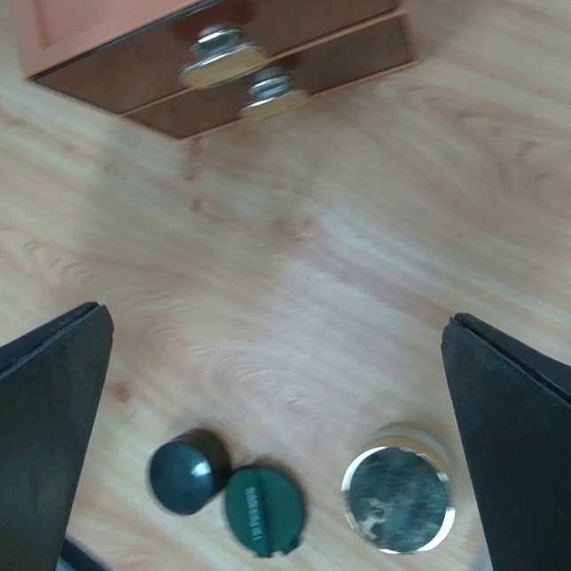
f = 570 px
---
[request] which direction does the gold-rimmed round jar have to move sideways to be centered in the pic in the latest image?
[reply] left
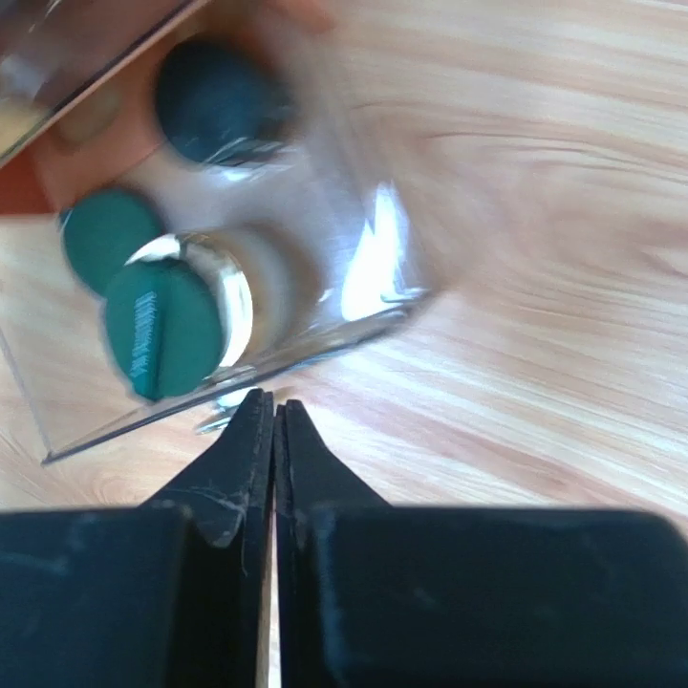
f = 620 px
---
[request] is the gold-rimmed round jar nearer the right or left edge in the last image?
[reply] left
